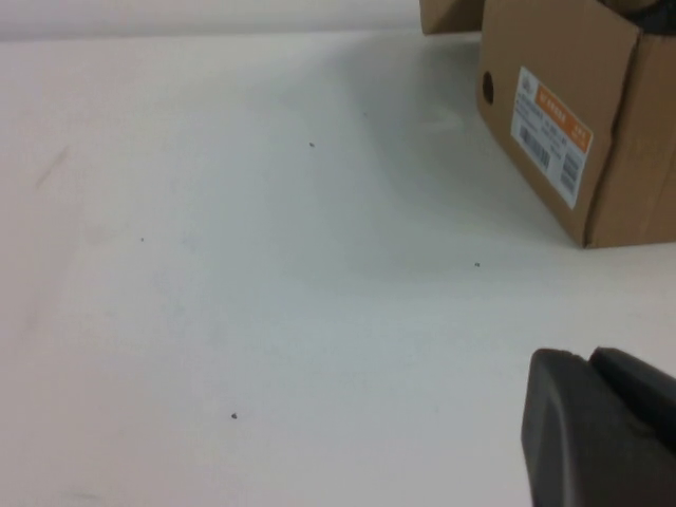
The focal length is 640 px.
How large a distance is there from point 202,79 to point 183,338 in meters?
0.35

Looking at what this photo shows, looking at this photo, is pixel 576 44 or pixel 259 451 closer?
pixel 259 451

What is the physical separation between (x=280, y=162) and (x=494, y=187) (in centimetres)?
15.7

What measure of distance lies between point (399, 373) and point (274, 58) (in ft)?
1.45

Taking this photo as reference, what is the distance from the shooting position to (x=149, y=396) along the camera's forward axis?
298 mm

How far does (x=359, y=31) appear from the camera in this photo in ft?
2.38

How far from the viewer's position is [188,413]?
29.0 centimetres

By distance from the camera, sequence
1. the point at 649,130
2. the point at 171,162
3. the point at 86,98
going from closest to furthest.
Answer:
the point at 649,130
the point at 171,162
the point at 86,98

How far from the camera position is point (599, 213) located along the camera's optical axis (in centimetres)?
37.2

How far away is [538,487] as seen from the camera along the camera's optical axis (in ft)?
0.34

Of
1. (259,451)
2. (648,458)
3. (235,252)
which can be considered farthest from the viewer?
(235,252)

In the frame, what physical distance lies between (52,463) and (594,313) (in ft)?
0.90

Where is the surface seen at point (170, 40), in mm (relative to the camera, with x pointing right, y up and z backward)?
(-176, 245, -695)

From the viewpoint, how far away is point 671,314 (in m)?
0.34

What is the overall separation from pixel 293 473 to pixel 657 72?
0.26m

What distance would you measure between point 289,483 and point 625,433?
0.20 meters

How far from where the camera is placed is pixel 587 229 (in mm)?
380

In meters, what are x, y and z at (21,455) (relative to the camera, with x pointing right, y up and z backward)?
(-0.132, -0.079, -0.273)

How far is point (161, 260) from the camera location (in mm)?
382

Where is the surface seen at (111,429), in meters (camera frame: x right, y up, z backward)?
(-0.098, -0.071, -0.284)

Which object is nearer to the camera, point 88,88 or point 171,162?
point 171,162

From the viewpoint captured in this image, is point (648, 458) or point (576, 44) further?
point (576, 44)

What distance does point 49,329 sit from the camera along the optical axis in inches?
13.17
